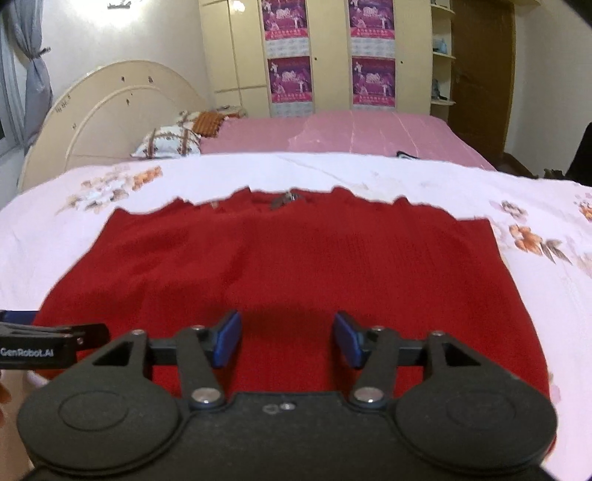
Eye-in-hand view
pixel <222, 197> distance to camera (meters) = 0.370
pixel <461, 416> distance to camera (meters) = 0.046
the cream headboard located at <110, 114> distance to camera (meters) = 1.222
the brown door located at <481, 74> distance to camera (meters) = 1.979
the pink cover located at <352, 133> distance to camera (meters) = 1.278
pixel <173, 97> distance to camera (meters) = 1.759
